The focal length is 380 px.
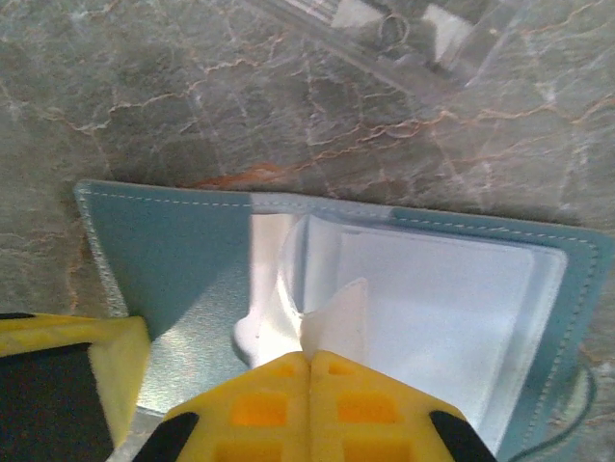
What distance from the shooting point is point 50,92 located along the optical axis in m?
0.117

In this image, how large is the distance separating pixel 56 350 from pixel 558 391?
0.514ft

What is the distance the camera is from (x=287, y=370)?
8.0cm

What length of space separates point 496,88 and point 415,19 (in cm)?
2.7

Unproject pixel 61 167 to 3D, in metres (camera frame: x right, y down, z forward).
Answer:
(-0.083, -0.021, 0.127)

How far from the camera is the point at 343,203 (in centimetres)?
11.4

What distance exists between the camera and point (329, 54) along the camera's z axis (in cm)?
10.0

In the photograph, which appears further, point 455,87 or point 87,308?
point 87,308

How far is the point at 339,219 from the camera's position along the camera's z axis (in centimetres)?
11.6

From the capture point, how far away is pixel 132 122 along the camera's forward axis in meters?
0.116

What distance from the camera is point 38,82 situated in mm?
116

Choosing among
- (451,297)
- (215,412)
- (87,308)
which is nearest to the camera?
(215,412)

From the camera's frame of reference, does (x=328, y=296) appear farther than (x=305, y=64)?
Yes

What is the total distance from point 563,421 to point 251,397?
0.124m

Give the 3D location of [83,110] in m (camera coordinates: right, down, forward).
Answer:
(-0.070, -0.038, 0.117)

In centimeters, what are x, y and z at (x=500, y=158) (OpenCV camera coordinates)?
(5.3, -2.0, 10.3)

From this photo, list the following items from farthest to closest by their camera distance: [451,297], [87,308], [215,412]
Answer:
[87,308], [451,297], [215,412]

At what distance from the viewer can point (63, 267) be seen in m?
0.143

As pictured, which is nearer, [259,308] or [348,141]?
[348,141]

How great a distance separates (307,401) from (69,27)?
12.0cm

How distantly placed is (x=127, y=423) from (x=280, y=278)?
0.215 feet

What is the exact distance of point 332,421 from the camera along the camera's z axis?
0.203 ft

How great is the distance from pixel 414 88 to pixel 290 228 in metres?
0.054
